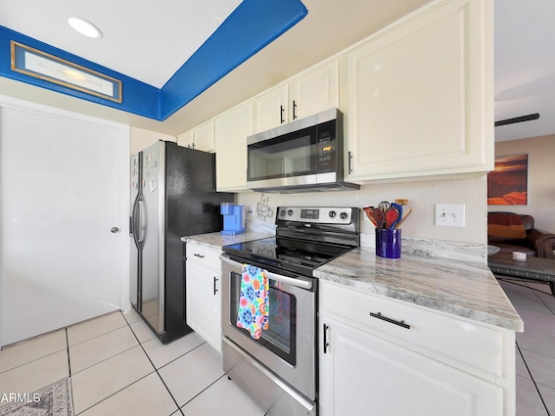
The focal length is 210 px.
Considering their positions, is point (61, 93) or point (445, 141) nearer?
point (445, 141)

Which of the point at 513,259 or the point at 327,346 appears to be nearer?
the point at 327,346

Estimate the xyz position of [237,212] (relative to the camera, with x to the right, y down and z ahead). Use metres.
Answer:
(-0.37, 0.05, 2.02)

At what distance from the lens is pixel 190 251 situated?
1.85 metres

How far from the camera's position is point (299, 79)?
4.70 ft

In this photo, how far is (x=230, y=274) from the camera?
140 cm

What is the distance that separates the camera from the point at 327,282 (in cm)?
95

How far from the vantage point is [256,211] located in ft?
7.10

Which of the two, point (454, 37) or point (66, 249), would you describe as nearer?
point (454, 37)

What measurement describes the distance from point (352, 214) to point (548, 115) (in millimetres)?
3883

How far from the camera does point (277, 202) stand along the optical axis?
1.98 meters

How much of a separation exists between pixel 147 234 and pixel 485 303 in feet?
7.44

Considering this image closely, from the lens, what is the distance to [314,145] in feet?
4.23

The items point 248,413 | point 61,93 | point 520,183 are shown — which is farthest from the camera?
point 520,183

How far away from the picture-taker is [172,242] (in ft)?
6.02

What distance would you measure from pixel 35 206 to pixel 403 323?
2.93 m

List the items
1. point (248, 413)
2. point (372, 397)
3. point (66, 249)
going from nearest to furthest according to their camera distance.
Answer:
point (372, 397)
point (248, 413)
point (66, 249)

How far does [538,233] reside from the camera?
318 cm

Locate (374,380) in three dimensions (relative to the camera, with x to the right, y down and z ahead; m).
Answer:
(0.39, 0.68, 0.83)

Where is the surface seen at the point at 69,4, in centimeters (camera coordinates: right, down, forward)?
(-126, -124, 133)

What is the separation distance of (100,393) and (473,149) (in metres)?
2.43

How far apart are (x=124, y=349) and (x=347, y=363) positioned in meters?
1.84

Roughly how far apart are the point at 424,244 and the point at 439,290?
1.79ft
